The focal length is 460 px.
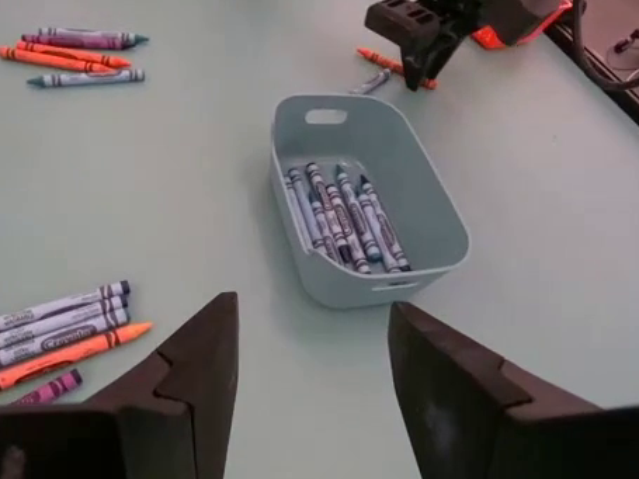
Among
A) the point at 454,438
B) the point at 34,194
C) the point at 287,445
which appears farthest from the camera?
the point at 34,194

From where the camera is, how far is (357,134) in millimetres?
364

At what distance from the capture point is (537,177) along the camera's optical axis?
17.59 inches

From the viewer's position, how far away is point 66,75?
0.349 m

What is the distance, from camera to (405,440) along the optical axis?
0.857 feet

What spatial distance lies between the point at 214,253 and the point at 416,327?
22.7 centimetres

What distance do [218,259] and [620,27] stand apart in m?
3.712

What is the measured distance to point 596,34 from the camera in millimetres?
2947

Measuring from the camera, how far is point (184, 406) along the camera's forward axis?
2.33 inches

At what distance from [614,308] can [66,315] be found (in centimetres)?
39.2

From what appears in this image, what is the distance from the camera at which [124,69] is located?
1.229 ft

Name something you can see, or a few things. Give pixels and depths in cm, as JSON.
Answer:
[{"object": "grey-blue crayons", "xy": [340, 218], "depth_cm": 33.6}]

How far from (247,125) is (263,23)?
0.164 meters

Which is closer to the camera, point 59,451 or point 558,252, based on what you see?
point 59,451

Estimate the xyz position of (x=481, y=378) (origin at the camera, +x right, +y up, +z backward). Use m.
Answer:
(0.024, -0.021, -0.070)

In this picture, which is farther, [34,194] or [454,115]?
[454,115]

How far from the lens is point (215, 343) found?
0.256ft

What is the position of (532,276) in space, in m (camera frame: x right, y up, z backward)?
(0.165, -0.029, -0.369)
